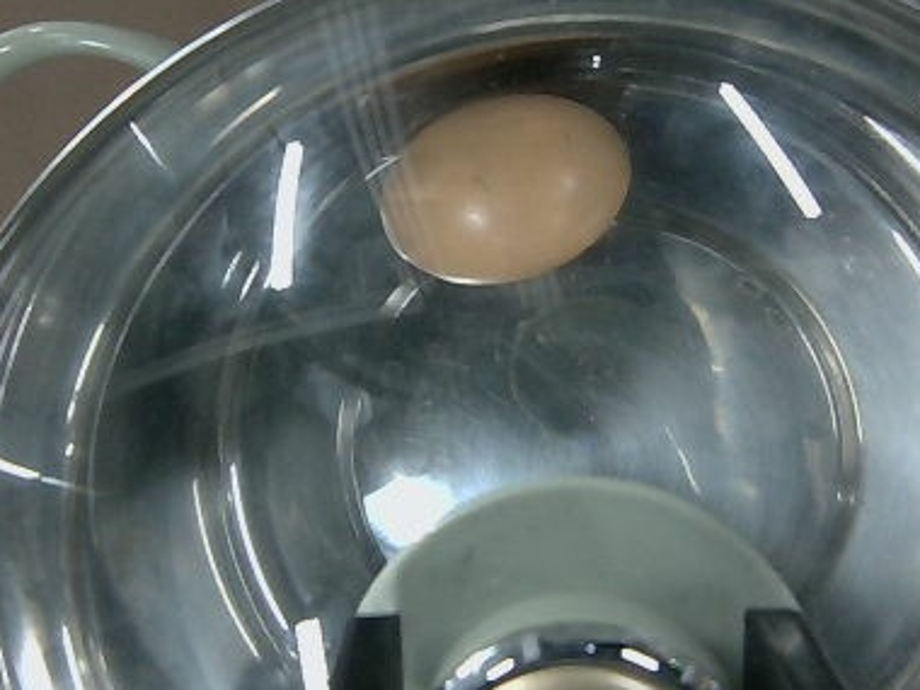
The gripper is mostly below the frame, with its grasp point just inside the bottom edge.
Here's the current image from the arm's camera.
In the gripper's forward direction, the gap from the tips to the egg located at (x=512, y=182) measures 9.6 centimetres.
